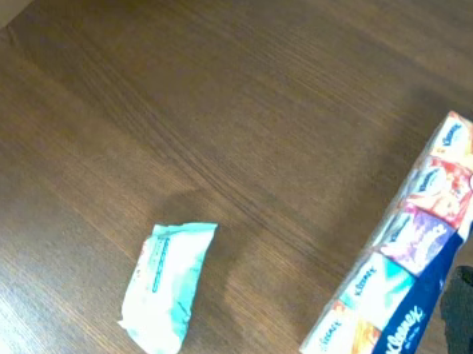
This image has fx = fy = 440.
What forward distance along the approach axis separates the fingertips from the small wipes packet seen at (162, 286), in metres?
0.219 metres.

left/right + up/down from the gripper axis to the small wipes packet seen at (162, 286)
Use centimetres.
Left 6.3 centimetres; down 21.6 centimetres.

